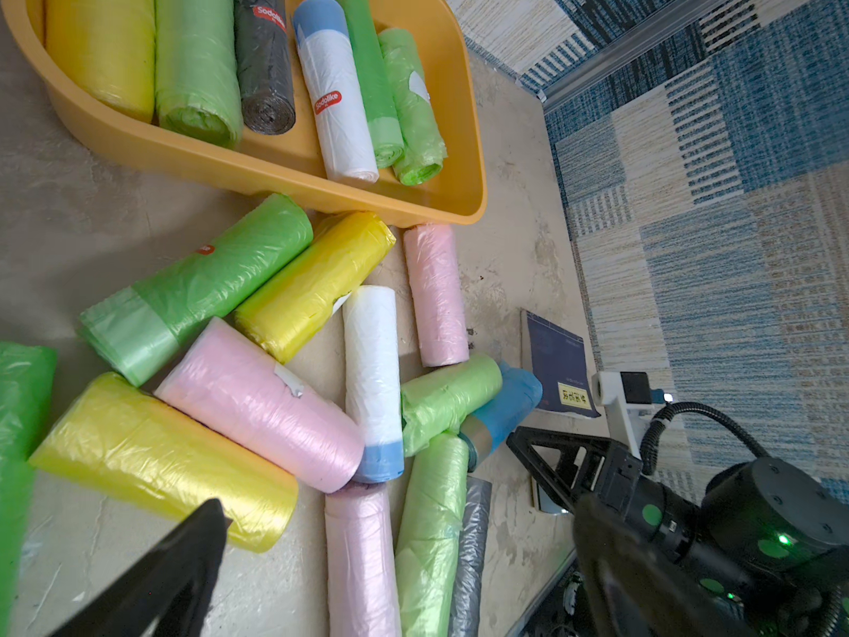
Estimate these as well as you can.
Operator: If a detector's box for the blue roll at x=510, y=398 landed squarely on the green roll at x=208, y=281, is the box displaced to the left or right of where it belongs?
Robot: Left
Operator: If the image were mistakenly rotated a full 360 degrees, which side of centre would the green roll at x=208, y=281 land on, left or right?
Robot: Left
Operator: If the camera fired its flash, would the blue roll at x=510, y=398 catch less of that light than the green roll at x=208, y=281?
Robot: Yes
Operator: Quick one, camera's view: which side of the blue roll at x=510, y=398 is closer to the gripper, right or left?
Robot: Left
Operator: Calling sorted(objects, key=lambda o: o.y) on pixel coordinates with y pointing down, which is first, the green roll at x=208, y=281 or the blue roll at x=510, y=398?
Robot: The green roll
